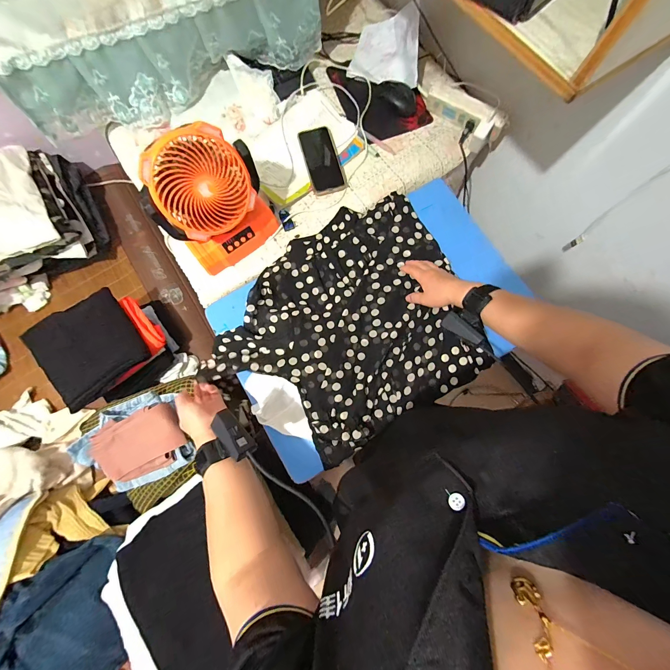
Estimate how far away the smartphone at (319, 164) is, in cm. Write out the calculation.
Edges: (313, 128), (332, 192)
Real span parallel to the image plane ≈ 15.5 cm
Span in pixels = √((332 − 313)² + (192 − 128)²) = 67 px
Focal length ≈ 290 px
Distance = focal length × real span / span in pixels = 290 × 15.5 / 67 = 67.1 cm
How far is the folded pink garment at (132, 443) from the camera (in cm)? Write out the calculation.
Edges: (91, 458), (178, 420)
Real span parallel to the image plane ≈ 19.9 cm
Span in pixels = √((178 − 91)² + (458 − 420)²) = 95 px
Distance = focal length × real span / span in pixels = 290 × 19.9 / 95 = 60.7 cm
